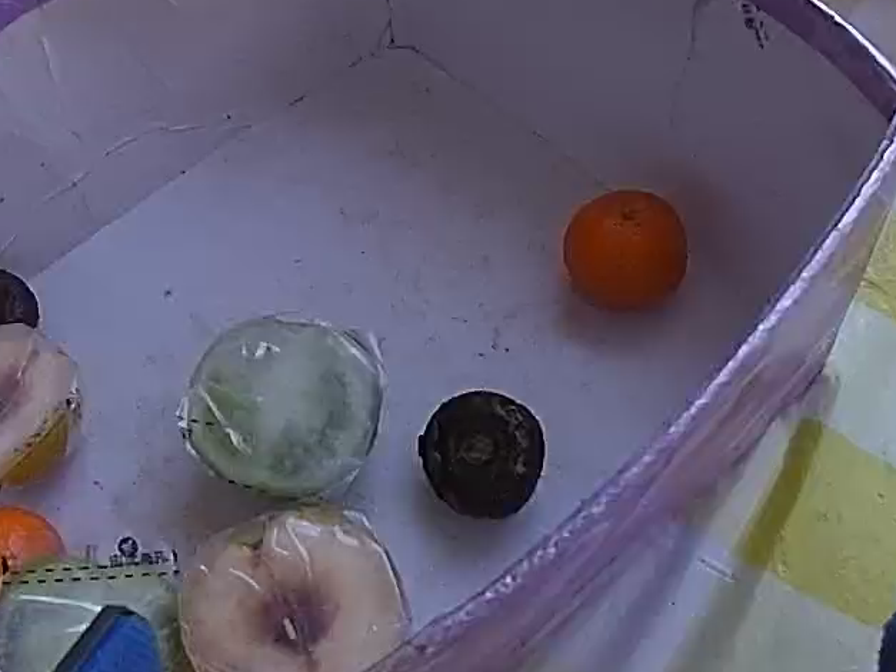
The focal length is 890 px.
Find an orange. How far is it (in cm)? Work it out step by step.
Location: (625, 243)
Endpoints: (563, 250), (686, 250)
Size in the image = 686 − 563 = 123 px
Actual size ≈ 4.2 cm
Distance = focal length × actual size ÷ size in the image = 890 × 4.2 ÷ 123 = 30.4 cm
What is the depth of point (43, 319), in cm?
31.6
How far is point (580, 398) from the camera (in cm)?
29.3
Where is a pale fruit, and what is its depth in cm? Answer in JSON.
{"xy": [292, 604], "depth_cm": 22.6}
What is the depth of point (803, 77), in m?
0.24
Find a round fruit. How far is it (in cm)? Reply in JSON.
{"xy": [6, 539], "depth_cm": 23.7}
